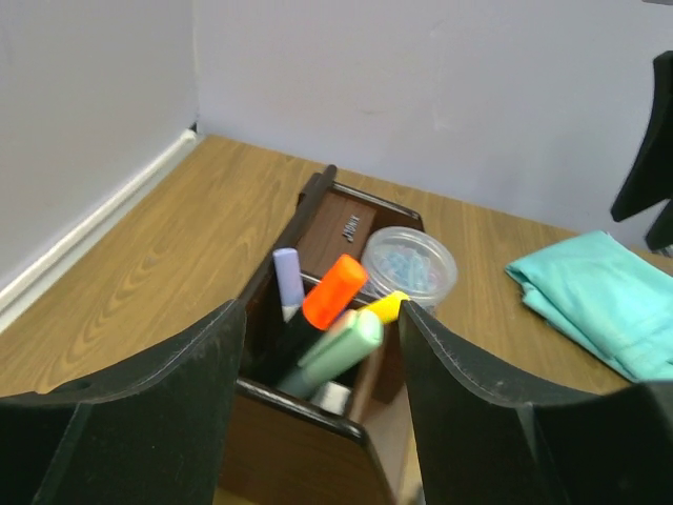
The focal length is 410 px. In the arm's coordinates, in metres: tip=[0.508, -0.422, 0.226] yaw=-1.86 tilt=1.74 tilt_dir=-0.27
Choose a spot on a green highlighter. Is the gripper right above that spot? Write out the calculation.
Green highlighter: pixel (342, 351)
Spot straight below the gripper: (306, 398)
Gap right in the picture ≈ 0.015 m
Gap up in the picture ≈ 0.020 m
Picture right, in the arm's axes = (cos(yaw), sin(yaw)) = (cos(-1.86), sin(-1.86)) = (-0.285, -0.958)
Picture up, in the arm's axes = (-sin(yaw), cos(yaw)) = (0.958, -0.285)
Move = gap right × picture right + gap up × picture up = 0.015 × (-0.285, -0.958) + 0.020 × (0.958, -0.285) = (0.015, -0.020) m
Target = tip + move = (0.508, -0.422) + (0.015, -0.020) = (0.523, -0.442) m
Length of the move = √(0.015² + (-0.020)²) = 0.025 m
Lined up (within 0.02 m)? 0.025 ≥ 0.02, so no
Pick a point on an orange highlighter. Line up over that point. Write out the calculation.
Orange highlighter: pixel (334, 291)
Spot straight below the gripper: (306, 398)
Gap right in the picture ≈ 0.009 m
Gap up in the picture ≈ 0.039 m
Picture right, in the arm's axes = (cos(yaw), sin(yaw)) = (cos(-1.86), sin(-1.86)) = (-0.285, -0.958)
Picture up, in the arm's axes = (-sin(yaw), cos(yaw)) = (0.958, -0.285)
Move = gap right × picture right + gap up × picture up = 0.009 × (-0.285, -0.958) + 0.039 × (0.958, -0.285) = (0.035, -0.020) m
Target = tip + move = (0.508, -0.422) + (0.035, -0.020) = (0.543, -0.442) m
Length of the move = √(0.035² + (-0.020)²) = 0.040 m
Lined up before moving (within 0.02 m)? 0.040 ≥ 0.02, so no
